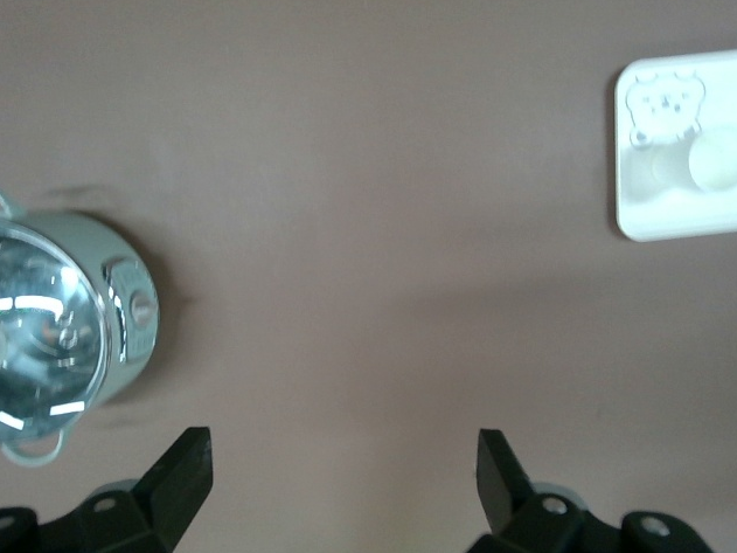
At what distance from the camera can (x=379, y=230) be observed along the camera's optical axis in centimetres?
59.3

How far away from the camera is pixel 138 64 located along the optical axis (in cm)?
55.5

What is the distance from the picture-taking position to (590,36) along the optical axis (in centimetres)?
56.1

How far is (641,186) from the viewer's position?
0.587m

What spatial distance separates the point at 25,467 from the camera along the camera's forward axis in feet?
2.088

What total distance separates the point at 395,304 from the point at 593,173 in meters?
0.311

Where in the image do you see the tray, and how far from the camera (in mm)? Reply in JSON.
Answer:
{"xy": [679, 220], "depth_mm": 594}

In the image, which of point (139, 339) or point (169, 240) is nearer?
point (139, 339)

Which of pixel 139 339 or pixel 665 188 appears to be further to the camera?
pixel 665 188

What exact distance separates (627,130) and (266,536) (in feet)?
2.467

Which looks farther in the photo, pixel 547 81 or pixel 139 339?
pixel 547 81

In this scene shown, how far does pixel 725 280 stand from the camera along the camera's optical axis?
613 millimetres

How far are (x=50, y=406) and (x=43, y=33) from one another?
445 mm

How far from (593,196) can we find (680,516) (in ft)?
1.648

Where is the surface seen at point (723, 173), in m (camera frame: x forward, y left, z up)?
(0.550, -0.437, 0.127)

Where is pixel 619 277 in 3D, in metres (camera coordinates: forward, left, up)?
(0.609, -0.342, -0.002)

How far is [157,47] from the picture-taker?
21.76 inches

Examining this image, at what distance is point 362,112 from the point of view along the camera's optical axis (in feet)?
1.869
